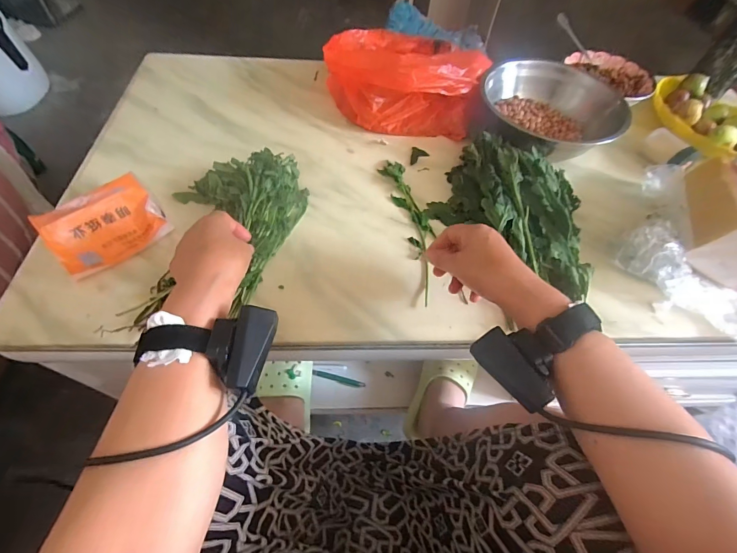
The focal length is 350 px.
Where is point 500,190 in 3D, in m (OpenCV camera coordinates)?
(0.187, -0.122, 0.499)

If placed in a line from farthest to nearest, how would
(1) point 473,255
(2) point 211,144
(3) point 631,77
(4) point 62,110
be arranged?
1. (4) point 62,110
2. (3) point 631,77
3. (2) point 211,144
4. (1) point 473,255

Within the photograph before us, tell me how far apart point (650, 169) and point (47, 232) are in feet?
2.825

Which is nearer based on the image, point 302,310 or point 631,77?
point 302,310

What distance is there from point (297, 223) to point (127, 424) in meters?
0.324

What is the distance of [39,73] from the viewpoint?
4.793 ft

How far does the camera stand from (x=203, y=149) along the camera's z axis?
23.57 inches

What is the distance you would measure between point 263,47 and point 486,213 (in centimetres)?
215.7

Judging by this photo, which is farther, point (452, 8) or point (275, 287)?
point (452, 8)

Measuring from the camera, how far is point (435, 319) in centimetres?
44.2

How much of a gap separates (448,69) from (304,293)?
437 millimetres

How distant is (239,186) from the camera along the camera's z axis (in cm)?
48.0

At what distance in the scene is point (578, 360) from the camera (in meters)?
0.275

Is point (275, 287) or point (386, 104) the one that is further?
point (386, 104)

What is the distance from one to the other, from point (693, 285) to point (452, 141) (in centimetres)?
41.0

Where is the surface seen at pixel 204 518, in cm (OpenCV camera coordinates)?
(-11.3, 16.8, 24.4)

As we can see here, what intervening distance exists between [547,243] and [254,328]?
379mm

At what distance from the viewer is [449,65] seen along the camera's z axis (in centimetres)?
57.8

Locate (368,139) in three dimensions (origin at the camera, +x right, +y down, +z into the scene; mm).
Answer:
(0, -239, 616)

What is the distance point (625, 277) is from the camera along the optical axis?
489 millimetres

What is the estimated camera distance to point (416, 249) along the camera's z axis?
0.493 metres

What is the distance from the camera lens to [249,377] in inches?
10.85

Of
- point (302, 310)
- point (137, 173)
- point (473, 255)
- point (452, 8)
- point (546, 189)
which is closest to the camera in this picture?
point (473, 255)
